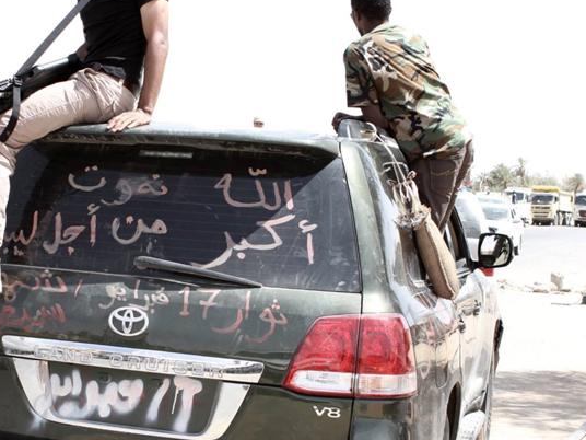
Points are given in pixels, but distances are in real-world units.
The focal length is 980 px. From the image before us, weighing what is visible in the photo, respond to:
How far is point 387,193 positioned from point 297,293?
650 millimetres

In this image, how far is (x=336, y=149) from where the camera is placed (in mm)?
3348

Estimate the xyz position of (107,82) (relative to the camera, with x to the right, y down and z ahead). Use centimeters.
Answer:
(-73, -54, 382)

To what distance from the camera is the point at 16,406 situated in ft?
10.6

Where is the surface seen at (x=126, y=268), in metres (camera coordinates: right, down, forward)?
(-0.57, 0.17, 3.29)

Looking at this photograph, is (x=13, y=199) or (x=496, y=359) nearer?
(x=13, y=199)

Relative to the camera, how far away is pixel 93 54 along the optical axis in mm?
4112

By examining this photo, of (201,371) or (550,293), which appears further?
(550,293)

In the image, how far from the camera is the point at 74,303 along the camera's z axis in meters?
3.22

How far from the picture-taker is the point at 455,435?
447cm

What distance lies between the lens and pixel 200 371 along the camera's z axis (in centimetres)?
309

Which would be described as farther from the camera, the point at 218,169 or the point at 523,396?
the point at 523,396

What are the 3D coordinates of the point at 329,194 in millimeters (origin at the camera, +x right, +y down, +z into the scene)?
(122, -86, 3299)

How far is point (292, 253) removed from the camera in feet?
10.6

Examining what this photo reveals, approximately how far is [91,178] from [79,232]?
0.21 meters

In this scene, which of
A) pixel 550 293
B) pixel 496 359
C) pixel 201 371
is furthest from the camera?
pixel 550 293

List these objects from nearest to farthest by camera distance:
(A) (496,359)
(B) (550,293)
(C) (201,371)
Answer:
1. (C) (201,371)
2. (A) (496,359)
3. (B) (550,293)

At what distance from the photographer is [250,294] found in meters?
3.16

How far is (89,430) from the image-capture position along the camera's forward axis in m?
3.16

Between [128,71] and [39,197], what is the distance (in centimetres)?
83

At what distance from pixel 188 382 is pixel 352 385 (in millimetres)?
522

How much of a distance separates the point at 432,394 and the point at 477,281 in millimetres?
2405

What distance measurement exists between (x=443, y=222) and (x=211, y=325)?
1882 mm
